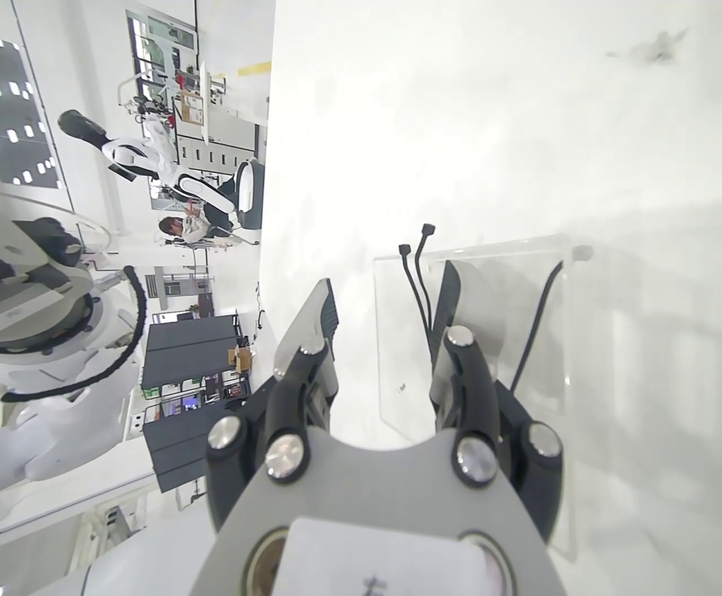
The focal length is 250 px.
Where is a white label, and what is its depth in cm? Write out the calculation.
Location: (327, 557)
Opposite edges: (282, 557), (484, 557)
Span in pixels = 484 − 282 = 202 px
Real span ≈ 3.5 cm
Distance from the camera = focal length × real span / span in pixels = 250 × 3.5 / 202 = 4.3 cm
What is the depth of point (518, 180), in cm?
11.7
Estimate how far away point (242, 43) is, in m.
3.197
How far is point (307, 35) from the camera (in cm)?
30.1
